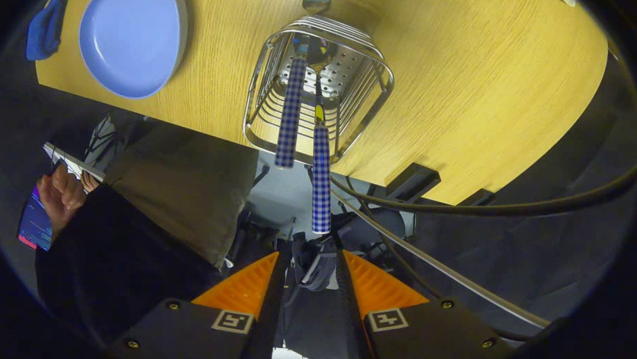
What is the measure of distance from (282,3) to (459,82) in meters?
0.20

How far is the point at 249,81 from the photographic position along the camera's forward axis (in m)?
0.22

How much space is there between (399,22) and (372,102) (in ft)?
0.33

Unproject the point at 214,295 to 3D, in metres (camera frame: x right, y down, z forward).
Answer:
(-0.046, 0.062, 0.083)

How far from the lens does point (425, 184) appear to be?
300mm

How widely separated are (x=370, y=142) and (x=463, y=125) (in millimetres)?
123

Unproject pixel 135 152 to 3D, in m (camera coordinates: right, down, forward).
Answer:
(-0.392, -0.059, 0.369)

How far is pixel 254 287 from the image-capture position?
9.5cm

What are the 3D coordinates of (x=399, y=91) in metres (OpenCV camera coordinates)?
(0.084, -0.102, 0.207)

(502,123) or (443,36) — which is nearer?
(443,36)

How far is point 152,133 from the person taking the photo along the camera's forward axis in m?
0.44

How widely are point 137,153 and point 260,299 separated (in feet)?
1.55

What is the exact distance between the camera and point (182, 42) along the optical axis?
155 mm

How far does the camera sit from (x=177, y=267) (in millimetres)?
259

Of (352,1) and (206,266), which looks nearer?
(352,1)

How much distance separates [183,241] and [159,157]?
0.704ft

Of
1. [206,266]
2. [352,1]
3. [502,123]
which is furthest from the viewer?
[206,266]

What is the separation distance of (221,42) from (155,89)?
0.10 m

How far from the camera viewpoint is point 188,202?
14.08 inches

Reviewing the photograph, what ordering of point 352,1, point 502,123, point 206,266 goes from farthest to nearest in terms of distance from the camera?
1. point 206,266
2. point 502,123
3. point 352,1

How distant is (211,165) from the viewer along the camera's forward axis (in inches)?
17.33

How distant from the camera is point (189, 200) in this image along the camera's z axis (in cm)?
36.2
